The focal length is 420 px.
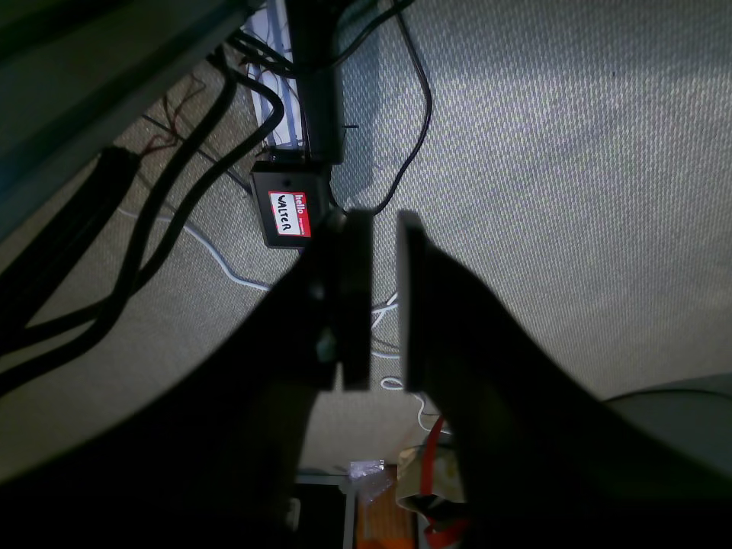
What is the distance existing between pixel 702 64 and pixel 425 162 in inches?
13.50

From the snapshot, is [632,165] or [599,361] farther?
[599,361]

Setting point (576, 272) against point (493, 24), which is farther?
point (576, 272)

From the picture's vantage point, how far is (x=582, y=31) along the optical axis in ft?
1.513

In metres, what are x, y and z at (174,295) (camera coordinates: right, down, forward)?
(-0.357, 0.039, 0.792)

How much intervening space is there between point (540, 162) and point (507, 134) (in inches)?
2.64

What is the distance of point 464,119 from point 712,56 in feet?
0.954

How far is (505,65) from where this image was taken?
48.6cm

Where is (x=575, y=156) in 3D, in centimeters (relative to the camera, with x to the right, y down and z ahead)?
(28.5, -16.1, 55.9)

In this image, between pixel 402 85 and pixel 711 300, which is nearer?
pixel 402 85

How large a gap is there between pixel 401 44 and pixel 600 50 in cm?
23.1

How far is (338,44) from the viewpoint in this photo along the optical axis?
1.498 feet

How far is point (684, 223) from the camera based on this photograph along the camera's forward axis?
625mm

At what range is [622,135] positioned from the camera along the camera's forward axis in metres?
0.538

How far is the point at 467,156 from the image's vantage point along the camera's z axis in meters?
0.564

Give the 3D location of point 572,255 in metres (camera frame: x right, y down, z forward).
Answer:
(0.338, -0.032, 0.673)

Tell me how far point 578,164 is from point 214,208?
53.9 cm

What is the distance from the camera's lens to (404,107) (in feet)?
1.715

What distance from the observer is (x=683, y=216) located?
0.619 meters

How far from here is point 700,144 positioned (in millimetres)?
541

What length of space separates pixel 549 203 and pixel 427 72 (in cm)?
26.7
